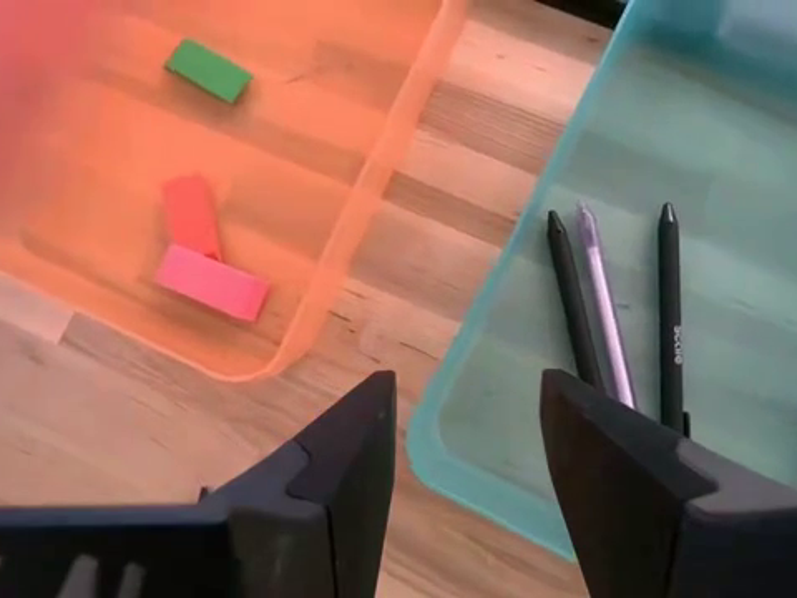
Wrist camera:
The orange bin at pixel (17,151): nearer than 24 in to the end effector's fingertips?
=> Yep
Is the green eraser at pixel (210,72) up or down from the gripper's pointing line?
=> Up
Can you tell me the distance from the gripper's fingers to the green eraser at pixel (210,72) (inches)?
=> 10.2 in
